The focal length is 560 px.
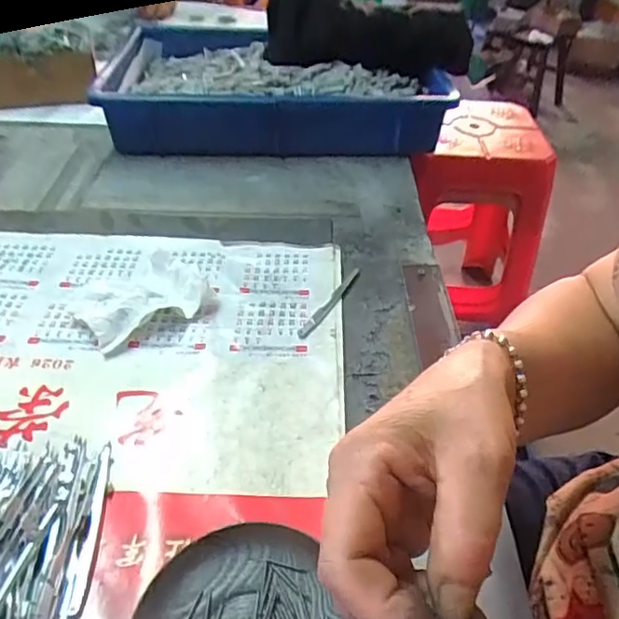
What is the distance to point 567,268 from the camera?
2.03 meters

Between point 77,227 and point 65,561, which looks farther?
point 77,227

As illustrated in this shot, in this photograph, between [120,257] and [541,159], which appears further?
[541,159]

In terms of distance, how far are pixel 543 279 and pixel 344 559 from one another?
200.0cm

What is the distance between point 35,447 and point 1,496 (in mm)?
56

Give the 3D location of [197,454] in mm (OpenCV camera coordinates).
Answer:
(-76, 97, 379)

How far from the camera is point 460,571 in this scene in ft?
0.62

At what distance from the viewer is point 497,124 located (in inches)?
46.58

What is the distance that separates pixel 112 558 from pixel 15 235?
14.75 inches

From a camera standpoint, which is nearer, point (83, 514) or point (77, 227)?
point (83, 514)

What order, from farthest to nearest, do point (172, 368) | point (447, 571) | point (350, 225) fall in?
point (350, 225)
point (172, 368)
point (447, 571)

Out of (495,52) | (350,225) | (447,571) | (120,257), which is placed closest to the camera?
(447,571)

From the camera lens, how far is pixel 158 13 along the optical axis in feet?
5.22

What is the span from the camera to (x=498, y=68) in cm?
240.8

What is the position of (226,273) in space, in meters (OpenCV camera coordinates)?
(-0.079, -0.034, 0.533)

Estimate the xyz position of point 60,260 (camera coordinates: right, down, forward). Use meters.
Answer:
(-0.239, -0.047, 0.541)

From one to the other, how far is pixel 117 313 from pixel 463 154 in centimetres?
86.2

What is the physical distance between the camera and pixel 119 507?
1.155 feet

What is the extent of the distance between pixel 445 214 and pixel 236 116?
0.83 m

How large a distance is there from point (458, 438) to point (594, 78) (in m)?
2.71

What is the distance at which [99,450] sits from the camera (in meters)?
0.38

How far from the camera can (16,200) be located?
643mm

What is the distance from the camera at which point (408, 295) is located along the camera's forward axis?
499 millimetres
